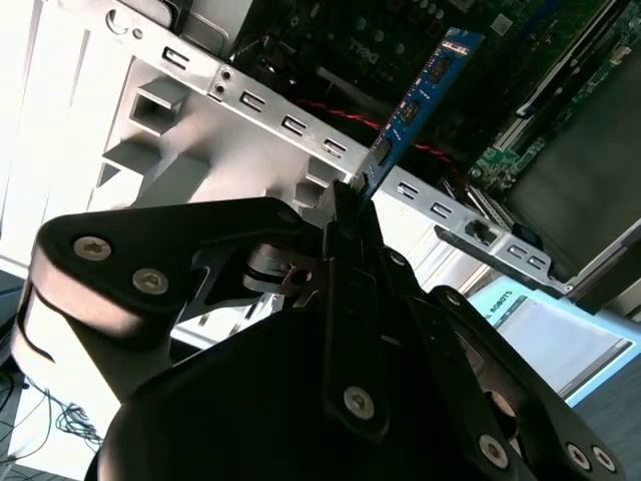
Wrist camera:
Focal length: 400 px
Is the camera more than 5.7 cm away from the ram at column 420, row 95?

Yep.

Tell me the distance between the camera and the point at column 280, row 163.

Around 37.1 cm.

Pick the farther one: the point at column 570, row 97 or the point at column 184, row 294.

The point at column 570, row 97.

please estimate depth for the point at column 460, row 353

Around 9.0 cm.

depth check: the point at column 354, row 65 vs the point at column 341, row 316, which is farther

The point at column 354, row 65.

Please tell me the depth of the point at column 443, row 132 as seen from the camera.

Around 34.2 cm.

